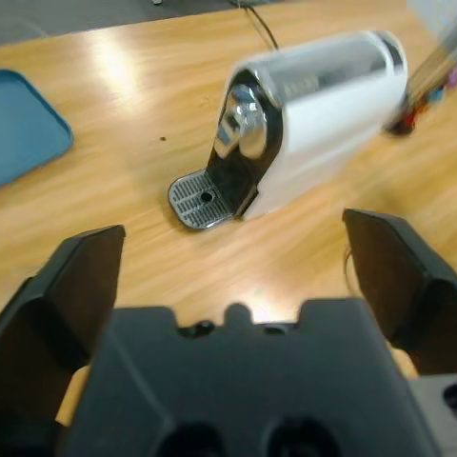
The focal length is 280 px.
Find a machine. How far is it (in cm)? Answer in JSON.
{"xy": [309, 124], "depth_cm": 26.3}
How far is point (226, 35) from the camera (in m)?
0.554
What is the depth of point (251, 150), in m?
0.294
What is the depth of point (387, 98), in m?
0.306
